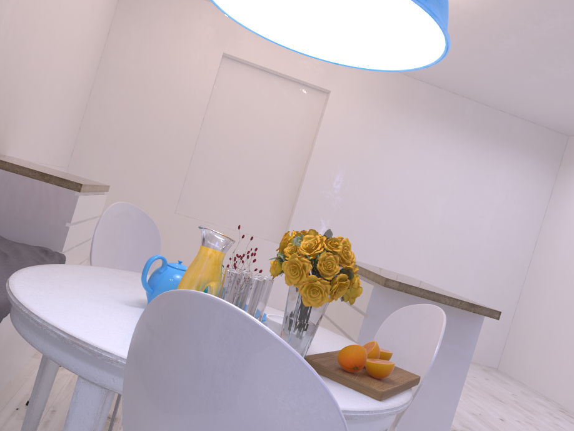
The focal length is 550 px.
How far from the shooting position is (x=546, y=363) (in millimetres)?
5887

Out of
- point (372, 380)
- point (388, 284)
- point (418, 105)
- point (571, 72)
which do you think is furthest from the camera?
point (418, 105)

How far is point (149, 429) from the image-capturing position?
2.59 feet

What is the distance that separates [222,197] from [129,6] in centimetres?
217

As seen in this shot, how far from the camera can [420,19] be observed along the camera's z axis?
1331 millimetres

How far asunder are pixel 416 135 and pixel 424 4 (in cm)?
547

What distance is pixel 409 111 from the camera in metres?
6.30

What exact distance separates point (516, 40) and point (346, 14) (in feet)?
12.0

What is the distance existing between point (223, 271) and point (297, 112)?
193 centimetres

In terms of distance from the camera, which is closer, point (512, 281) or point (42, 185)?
point (42, 185)

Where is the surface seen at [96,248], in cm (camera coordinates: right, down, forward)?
(-75, 13, 219)

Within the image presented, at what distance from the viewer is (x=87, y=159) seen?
18.7ft

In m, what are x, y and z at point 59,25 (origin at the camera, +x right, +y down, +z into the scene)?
(-1.65, -1.37, 4.04)

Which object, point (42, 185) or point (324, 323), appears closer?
point (42, 185)

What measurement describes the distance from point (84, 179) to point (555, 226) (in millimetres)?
5259

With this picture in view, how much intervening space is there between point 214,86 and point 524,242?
4.06m

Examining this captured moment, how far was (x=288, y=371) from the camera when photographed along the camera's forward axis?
26.9 inches

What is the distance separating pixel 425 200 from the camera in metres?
6.38

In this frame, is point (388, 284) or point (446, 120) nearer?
point (388, 284)

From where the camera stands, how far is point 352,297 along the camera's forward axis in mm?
1410

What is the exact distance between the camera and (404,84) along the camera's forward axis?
628 centimetres

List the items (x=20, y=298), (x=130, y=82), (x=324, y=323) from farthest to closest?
(x=130, y=82) > (x=324, y=323) > (x=20, y=298)

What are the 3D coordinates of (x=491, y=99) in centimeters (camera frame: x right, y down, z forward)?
(229, -129, 622)
